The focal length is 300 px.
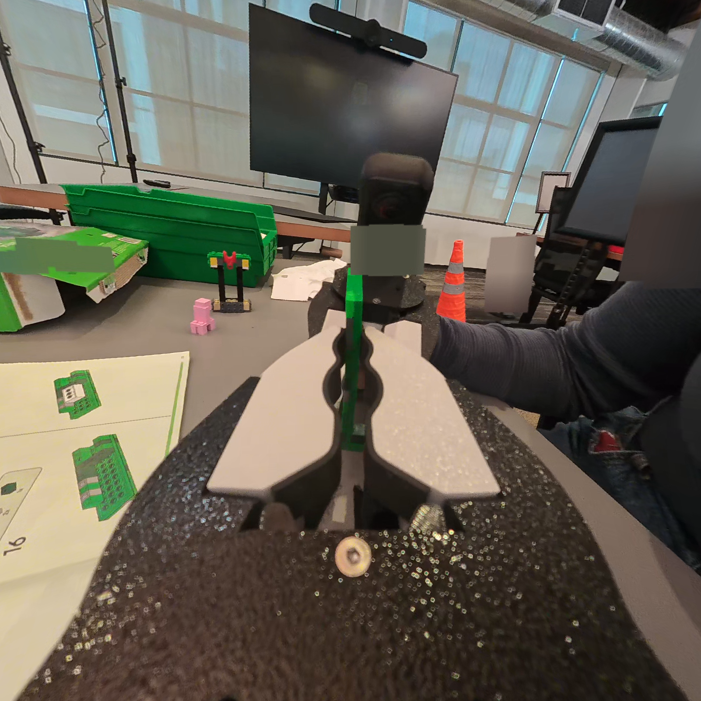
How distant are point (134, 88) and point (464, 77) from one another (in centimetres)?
379.8

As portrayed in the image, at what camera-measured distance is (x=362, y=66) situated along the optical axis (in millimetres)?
2332

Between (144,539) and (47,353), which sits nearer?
(144,539)

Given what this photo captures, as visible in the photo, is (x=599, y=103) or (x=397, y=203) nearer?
(x=397, y=203)

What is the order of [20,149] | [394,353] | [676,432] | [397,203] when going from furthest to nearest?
[20,149]
[676,432]
[397,203]
[394,353]

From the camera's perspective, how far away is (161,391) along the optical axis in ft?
0.847

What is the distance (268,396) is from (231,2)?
14.999ft

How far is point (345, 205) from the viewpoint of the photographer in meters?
3.821

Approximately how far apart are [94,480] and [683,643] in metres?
0.330

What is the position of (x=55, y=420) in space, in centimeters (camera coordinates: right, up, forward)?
(-21.4, -5.1, 21.4)

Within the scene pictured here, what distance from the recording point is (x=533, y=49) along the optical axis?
3.820 meters

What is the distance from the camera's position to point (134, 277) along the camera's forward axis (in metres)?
0.503

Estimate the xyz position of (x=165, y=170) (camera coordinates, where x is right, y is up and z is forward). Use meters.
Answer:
(-2.098, 2.040, 3.369)

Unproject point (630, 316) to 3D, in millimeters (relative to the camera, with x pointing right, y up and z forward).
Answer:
(267, 32, 284)

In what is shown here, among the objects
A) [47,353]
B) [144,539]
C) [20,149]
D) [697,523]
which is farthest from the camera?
[20,149]

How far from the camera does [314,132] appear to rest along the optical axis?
2.426m

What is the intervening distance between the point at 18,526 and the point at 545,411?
1.431ft

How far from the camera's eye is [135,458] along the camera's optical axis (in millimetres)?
196

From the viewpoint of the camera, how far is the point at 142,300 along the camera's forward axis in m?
0.426

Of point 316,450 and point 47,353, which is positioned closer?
point 316,450

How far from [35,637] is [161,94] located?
4.449m

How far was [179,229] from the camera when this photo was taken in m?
0.477
